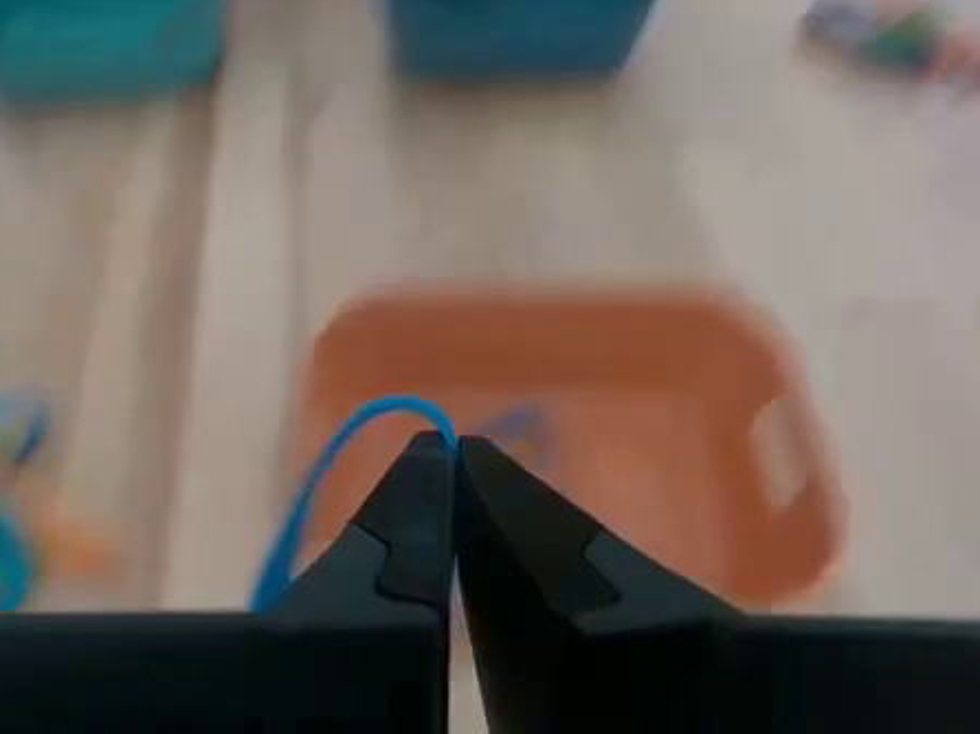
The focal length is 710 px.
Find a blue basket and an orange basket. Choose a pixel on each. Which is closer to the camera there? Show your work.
Blue basket: pixel (508, 9), depth ~ 40.1 cm
Orange basket: pixel (655, 383), depth ~ 27.2 cm
Comparison: 27.2 < 40.1
Answer: orange basket
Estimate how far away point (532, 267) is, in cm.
32.4
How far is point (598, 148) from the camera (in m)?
0.366
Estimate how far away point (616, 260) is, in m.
0.324
